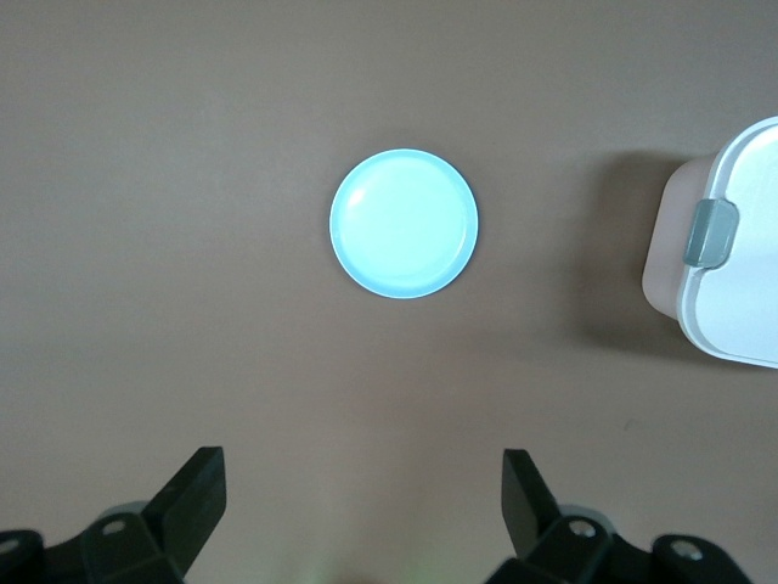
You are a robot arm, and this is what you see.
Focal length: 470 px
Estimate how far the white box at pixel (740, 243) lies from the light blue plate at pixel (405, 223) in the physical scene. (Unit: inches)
14.0 in
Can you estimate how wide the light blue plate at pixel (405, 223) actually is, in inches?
7.4 in
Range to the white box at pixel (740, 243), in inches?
17.7 in
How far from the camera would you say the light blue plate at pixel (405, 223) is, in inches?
23.6 in
